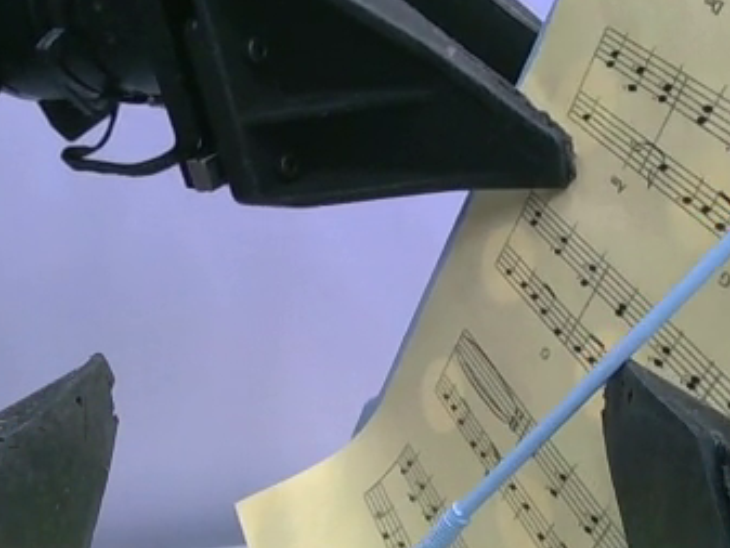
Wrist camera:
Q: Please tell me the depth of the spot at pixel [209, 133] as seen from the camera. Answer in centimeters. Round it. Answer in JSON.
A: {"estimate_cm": 21}
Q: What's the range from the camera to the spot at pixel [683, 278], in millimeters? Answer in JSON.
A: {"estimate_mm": 159}
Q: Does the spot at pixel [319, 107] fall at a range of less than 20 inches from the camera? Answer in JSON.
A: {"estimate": true}
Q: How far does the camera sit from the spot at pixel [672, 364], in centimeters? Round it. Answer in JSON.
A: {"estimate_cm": 16}
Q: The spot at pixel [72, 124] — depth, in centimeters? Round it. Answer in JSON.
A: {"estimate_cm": 27}
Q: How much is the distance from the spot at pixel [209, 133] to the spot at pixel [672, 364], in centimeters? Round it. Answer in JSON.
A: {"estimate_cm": 12}
